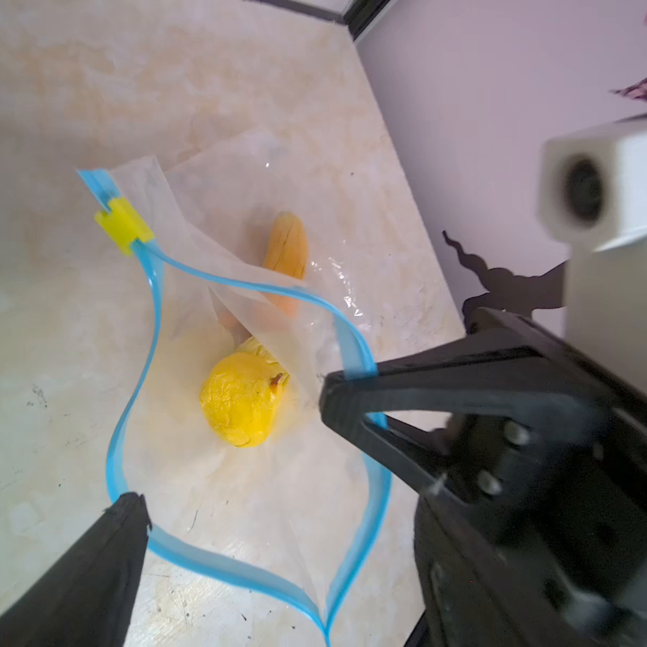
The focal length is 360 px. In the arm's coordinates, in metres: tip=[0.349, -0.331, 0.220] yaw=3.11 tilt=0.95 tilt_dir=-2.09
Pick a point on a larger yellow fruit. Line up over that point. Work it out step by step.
Larger yellow fruit: pixel (243, 387)
Where the gripper would land: (112, 472)
Offset right in the picture: about 0.055 m
Offset up in the picture: about 0.049 m
Picture right, in the arm's axes = (cos(yaw), sin(yaw)) = (cos(3.11), sin(3.11)) = (-1.000, 0.032)
Picture up, in the arm's axes = (-sin(yaw), cos(yaw)) = (-0.032, -1.000)
Move = offset right * picture right + offset up * picture up = 0.055 * (-1.000, 0.032) + 0.049 * (-0.032, -1.000) = (-0.057, -0.047) m
New position = tip + move = (0.349, -0.331) + (-0.057, -0.047) = (0.292, -0.378) m
Length of the move = sqrt((-0.057)^2 + (-0.047)^2) = 0.074 m
Lined up already (within 0.02 m)? 0.074 >= 0.02, so no
